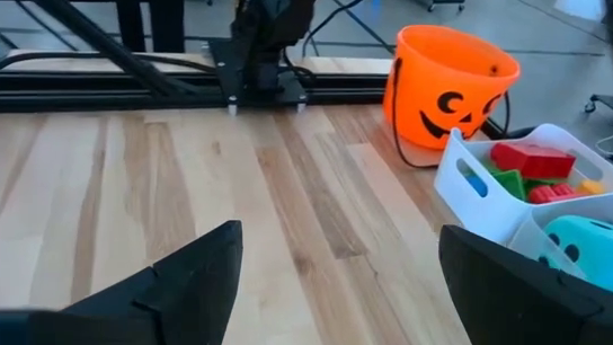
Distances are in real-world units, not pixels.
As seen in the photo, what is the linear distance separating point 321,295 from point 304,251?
5.0 cm

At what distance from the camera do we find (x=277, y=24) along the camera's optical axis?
0.47 m

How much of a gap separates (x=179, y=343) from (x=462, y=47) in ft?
1.99

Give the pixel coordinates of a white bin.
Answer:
(533, 185)

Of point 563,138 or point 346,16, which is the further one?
point 346,16

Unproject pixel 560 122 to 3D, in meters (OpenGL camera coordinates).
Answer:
(1.836, 0.361, -2.620)

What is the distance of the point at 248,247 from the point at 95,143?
0.773 feet

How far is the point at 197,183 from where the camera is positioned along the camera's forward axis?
1.379 ft

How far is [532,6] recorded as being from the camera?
5087mm

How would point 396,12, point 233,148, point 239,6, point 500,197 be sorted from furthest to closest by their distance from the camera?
point 396,12
point 239,6
point 233,148
point 500,197

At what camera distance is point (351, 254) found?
381 millimetres

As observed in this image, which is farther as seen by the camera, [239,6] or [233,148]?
[239,6]

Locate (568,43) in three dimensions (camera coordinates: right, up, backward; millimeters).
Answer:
(3016, 1484, -4175)

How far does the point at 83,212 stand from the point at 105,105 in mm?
184

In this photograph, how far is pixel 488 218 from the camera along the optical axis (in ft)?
1.32

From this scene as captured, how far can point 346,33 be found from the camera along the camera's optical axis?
3.43m

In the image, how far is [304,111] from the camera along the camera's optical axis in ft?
1.90

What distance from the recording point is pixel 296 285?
0.34 meters
